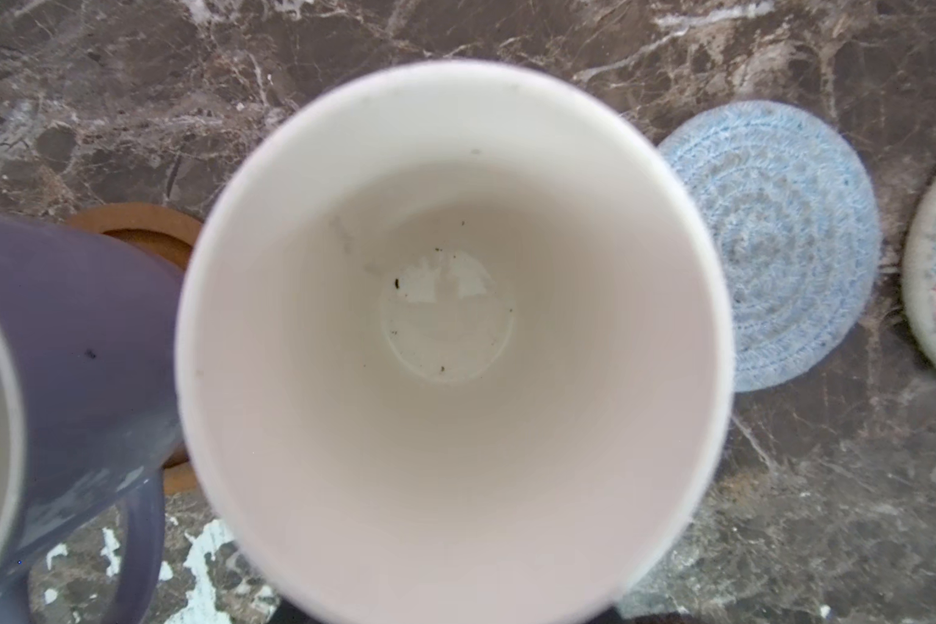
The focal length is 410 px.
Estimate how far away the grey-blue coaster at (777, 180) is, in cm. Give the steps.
Actual size ≈ 10.0 cm
Edge pixels: (745, 102), (826, 355)
Size in pixels = √((826 - 745)² + (355 - 102)²) = 266 px
Distance = focal length · actual size / size in pixels = 410 · 10.0 / 266 = 15.4 cm
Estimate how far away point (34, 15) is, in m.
0.165
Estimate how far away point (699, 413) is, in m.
0.062
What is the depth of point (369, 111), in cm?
6.2
